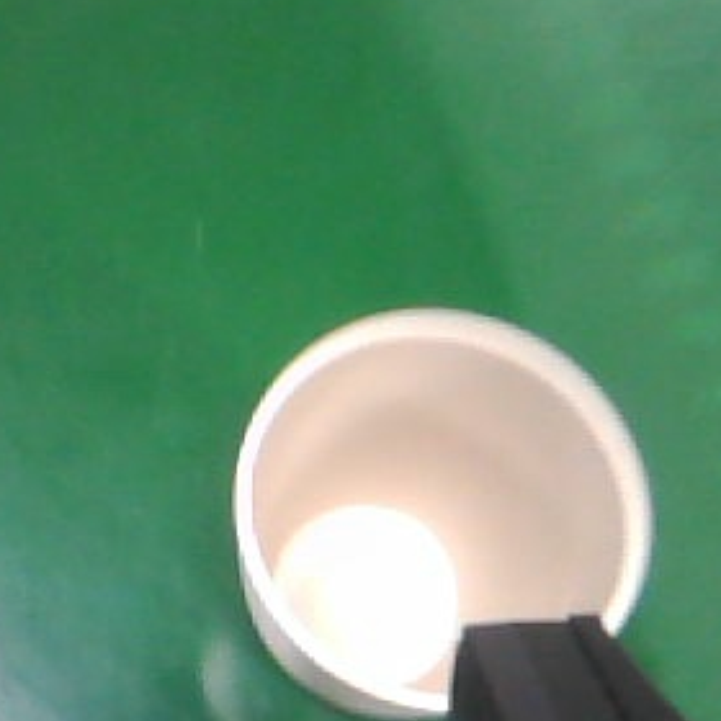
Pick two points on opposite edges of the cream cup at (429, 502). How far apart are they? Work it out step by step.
Real size ≈ 8.4 cm
Edge pixels: (245, 595), (613, 411)
Size in the image = √((613 - 245)² + (595 - 411)²) = 411 px
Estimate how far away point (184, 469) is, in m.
0.363
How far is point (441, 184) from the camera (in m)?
0.396
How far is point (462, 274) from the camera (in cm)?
38.5
